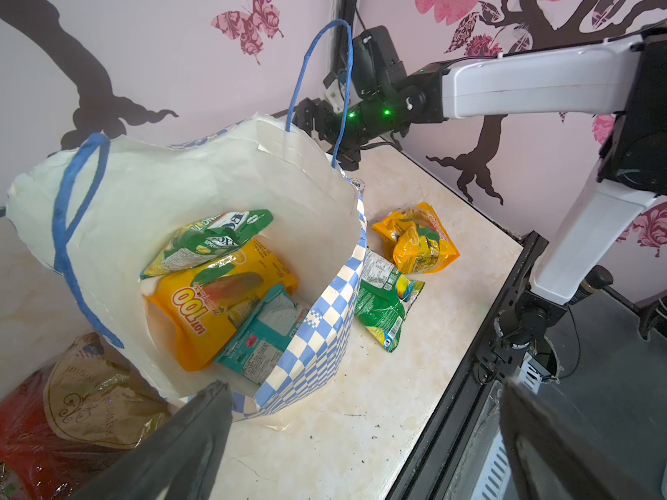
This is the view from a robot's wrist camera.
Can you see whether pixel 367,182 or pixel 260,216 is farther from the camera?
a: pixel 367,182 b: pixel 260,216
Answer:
a
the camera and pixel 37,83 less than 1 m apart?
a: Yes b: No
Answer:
a
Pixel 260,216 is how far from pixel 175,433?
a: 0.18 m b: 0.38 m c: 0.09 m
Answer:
b
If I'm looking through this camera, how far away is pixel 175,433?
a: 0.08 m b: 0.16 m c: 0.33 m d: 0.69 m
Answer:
a
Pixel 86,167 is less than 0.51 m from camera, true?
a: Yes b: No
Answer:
a
